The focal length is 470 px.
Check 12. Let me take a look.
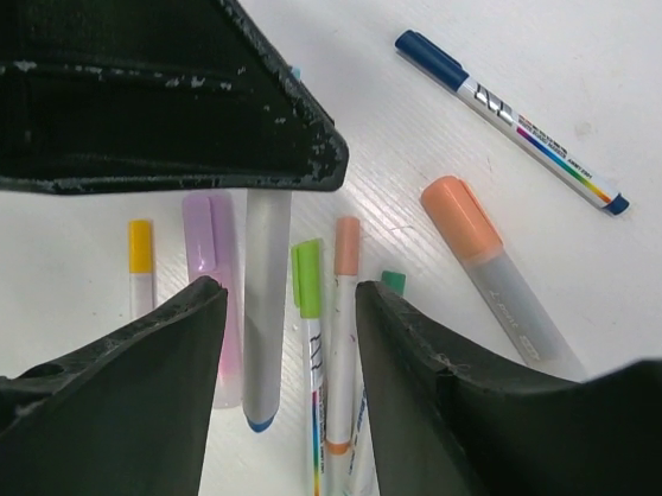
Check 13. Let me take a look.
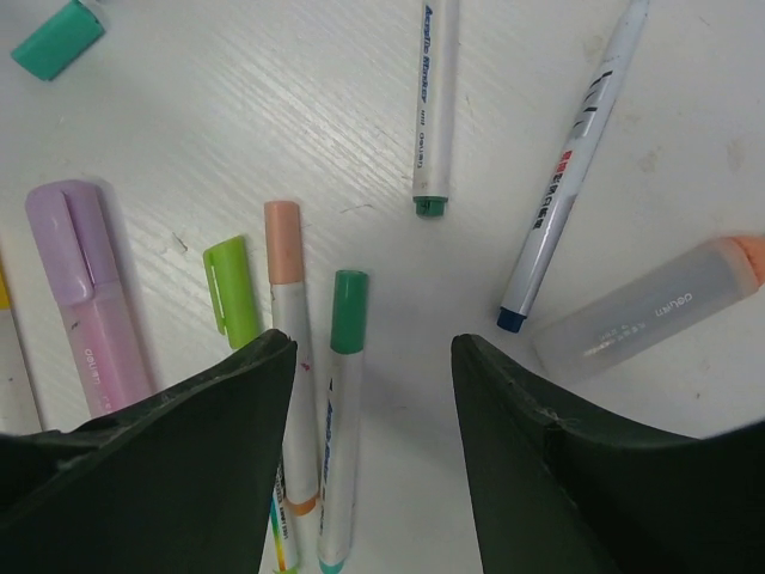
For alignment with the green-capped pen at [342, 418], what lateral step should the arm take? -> About 12 millimetres to the left, I think.
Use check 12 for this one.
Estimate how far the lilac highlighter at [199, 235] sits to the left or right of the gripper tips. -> Best guess: 50 millimetres to the left.
